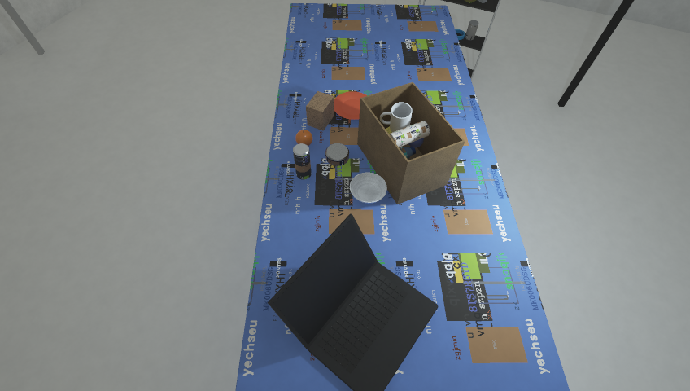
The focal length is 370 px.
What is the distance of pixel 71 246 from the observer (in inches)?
78.79

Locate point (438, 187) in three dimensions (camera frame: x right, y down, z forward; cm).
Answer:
(32.1, -2.7, 126.7)

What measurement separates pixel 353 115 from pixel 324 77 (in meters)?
0.267

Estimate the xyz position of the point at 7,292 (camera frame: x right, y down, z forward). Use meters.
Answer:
(-1.700, 0.486, 1.851)

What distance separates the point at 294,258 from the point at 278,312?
25.0cm

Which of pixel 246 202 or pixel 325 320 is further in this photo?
pixel 246 202

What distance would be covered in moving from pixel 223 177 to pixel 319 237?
52.85 inches

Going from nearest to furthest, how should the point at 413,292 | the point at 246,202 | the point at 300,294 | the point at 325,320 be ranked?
the point at 300,294 < the point at 325,320 < the point at 413,292 < the point at 246,202

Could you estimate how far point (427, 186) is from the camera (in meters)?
1.226

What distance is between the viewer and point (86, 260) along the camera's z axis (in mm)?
1957

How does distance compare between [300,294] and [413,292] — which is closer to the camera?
[300,294]

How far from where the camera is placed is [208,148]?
7.946ft

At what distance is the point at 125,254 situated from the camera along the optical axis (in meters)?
1.980

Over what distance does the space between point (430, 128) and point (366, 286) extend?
1.866 feet

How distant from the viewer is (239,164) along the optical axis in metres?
2.349

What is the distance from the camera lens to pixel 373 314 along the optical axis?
1.007 metres

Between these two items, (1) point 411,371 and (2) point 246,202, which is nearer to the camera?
(1) point 411,371

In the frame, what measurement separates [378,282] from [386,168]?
37.0cm

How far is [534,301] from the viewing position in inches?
41.31

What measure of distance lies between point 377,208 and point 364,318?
371 mm

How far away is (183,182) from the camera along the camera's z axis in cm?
225.9

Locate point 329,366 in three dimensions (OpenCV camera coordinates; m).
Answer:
(-0.038, 0.434, 0.930)

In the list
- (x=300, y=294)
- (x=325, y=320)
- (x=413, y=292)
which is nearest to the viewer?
(x=300, y=294)
